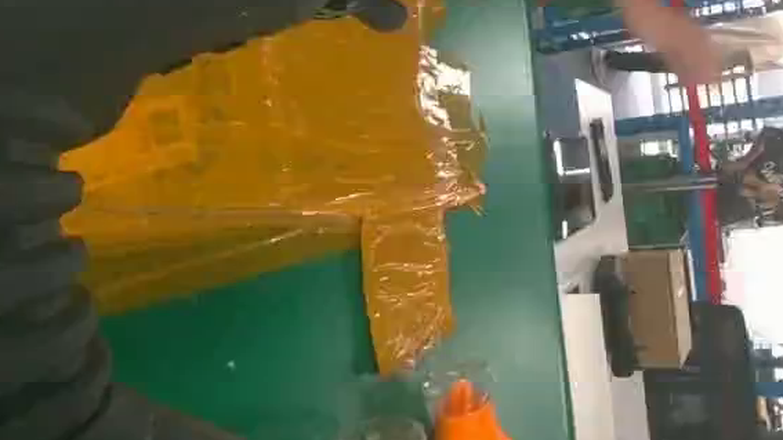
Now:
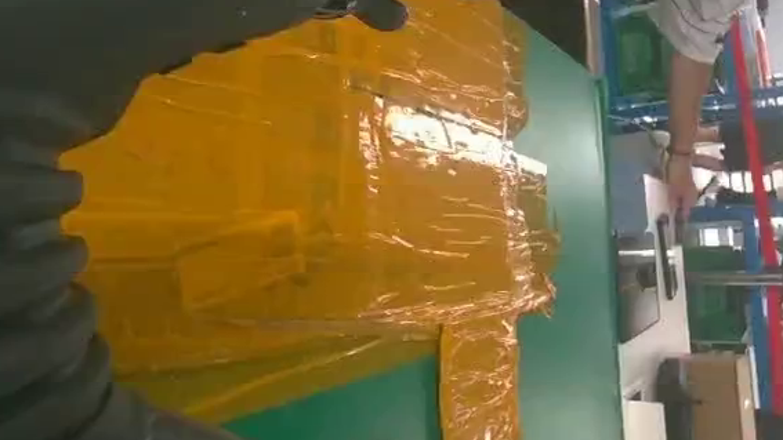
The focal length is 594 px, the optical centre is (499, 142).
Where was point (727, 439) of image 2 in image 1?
[660, 323]
